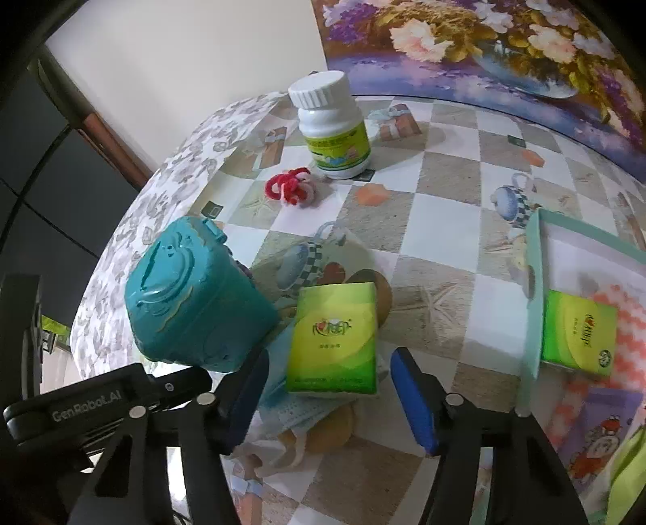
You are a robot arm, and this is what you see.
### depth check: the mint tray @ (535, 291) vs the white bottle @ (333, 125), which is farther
white bottle

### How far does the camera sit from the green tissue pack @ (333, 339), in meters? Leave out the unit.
0.127

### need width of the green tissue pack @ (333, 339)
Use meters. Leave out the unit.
0.046

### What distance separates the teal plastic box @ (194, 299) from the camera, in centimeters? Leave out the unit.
11.1

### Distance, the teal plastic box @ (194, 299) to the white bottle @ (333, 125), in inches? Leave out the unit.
6.7

